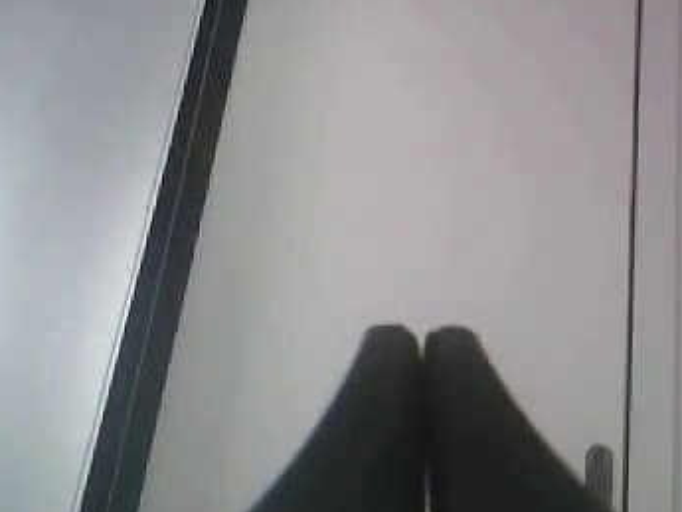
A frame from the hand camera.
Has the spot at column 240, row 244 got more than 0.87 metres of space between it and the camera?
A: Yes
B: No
A
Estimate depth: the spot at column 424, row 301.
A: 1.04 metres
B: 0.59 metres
A
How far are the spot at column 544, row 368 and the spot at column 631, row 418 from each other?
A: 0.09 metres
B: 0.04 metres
A
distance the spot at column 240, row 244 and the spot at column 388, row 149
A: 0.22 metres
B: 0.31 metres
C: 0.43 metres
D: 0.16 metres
A
